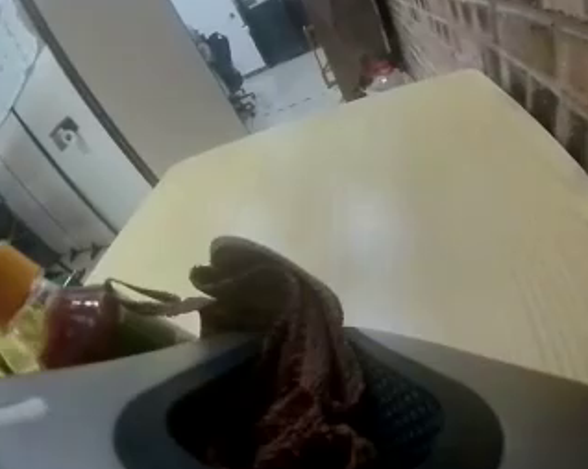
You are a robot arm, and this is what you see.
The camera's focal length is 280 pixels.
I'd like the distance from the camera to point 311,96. 2.781m
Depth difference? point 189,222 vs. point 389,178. 0.112m
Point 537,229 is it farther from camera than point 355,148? no
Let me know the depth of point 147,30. 1.324m
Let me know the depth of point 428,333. 0.149m
